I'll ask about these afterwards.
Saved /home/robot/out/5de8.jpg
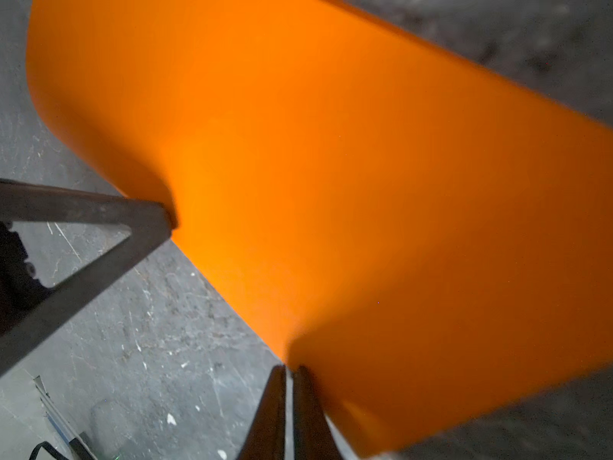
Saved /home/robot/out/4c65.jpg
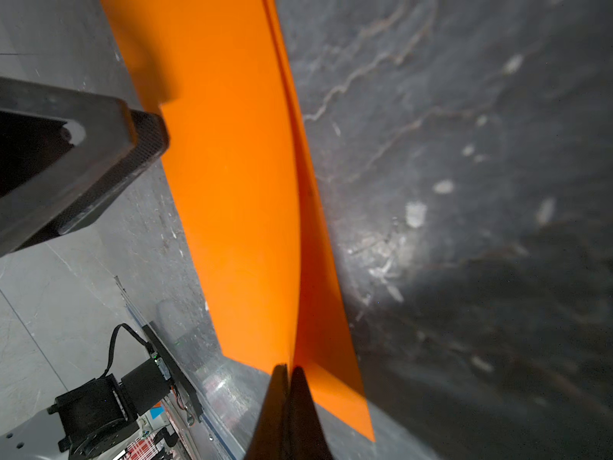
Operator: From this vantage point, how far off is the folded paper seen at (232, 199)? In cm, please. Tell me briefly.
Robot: Looks like 9.6 cm.
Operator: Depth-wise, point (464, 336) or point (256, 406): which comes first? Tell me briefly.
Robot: The nearer one is point (464, 336).
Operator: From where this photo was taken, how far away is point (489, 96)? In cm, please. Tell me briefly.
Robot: 4.0 cm from the camera.
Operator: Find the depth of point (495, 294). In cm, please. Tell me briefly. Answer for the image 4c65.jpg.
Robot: 5.0 cm.
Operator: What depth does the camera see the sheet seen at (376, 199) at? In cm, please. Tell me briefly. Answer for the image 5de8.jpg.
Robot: Depth: 6.4 cm.
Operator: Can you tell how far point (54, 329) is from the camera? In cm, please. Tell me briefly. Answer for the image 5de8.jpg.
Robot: Close to 8.7 cm.
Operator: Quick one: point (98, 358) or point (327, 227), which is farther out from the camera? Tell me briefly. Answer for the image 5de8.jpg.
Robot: Point (98, 358) is further away.
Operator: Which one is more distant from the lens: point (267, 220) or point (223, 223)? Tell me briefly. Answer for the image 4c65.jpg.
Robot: The farther one is point (223, 223).
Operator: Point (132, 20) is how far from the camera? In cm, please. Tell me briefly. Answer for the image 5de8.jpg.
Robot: Somewhere near 9.1 cm.
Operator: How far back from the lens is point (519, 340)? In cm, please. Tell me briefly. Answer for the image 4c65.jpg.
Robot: Its depth is about 5.0 cm.
